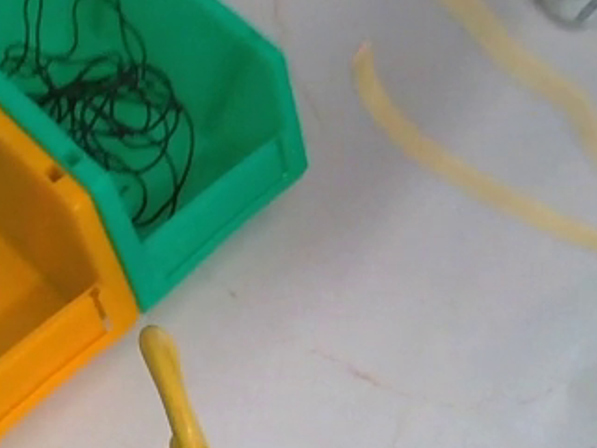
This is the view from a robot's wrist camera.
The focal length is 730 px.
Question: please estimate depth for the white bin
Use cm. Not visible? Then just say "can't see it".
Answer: can't see it

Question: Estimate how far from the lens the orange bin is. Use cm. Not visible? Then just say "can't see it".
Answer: 26.7

